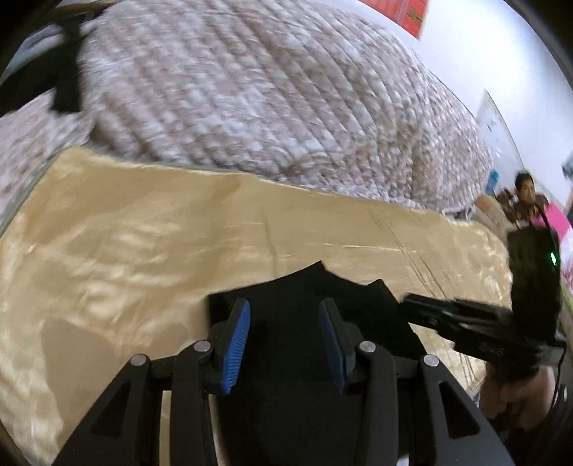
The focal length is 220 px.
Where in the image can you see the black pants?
(304, 298)

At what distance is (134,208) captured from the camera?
244 mm

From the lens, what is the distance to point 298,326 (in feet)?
0.627

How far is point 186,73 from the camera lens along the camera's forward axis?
0.288 meters

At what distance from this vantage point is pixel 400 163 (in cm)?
50.2

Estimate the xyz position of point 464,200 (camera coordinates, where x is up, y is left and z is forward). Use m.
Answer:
(0.187, -0.771, 0.685)

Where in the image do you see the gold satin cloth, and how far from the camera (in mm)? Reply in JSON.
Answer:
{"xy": [143, 233], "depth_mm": 228}

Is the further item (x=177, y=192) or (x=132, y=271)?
(x=177, y=192)

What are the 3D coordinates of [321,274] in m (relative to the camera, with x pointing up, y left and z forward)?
(-0.034, -0.045, 0.254)

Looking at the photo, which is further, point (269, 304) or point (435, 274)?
point (435, 274)

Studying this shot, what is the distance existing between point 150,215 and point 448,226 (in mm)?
716

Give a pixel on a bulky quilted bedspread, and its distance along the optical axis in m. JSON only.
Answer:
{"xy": [251, 93], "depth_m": 0.353}

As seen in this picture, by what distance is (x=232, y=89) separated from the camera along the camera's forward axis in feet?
1.103

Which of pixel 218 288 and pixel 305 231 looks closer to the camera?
pixel 218 288

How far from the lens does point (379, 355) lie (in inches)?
2.65

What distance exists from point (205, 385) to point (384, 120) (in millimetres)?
532

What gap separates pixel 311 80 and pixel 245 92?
13.5 cm

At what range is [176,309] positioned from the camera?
178 mm

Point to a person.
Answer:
(525,194)

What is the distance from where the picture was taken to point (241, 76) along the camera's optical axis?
1.077 ft

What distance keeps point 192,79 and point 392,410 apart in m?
0.481
